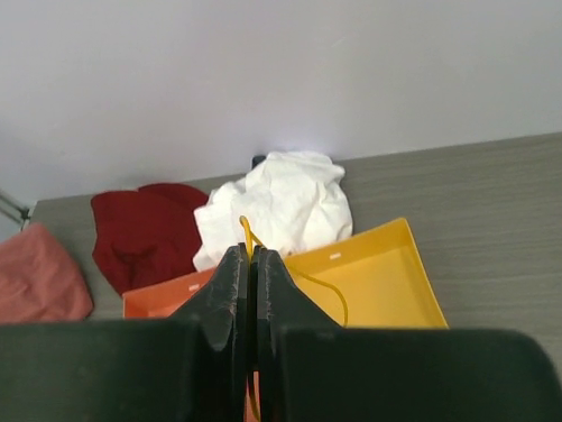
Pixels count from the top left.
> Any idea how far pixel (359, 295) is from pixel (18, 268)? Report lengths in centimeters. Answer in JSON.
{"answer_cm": 47.7}
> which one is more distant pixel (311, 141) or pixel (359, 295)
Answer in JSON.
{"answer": "pixel (311, 141)"}
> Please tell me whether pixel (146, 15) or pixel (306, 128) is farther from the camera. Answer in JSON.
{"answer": "pixel (306, 128)"}
